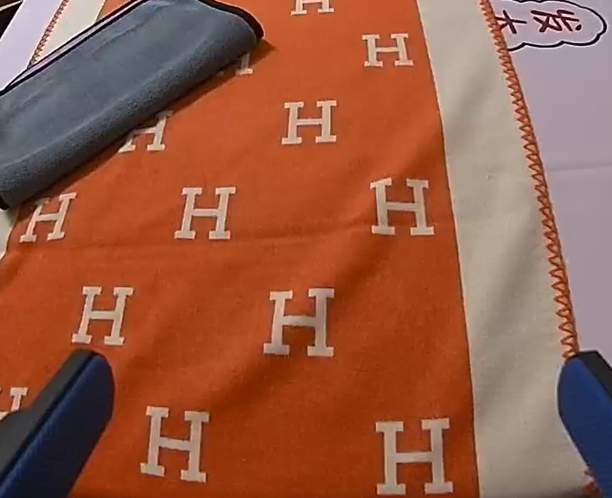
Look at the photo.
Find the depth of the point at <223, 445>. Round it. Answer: 31 centimeters from the camera.
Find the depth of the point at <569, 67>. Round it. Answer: 42 centimeters from the camera.
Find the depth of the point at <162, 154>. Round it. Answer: 44 centimeters from the camera.
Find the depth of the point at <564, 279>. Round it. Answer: 33 centimeters from the camera.
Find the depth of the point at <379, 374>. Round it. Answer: 32 centimeters from the camera.
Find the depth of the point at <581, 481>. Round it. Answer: 27 centimeters from the camera.
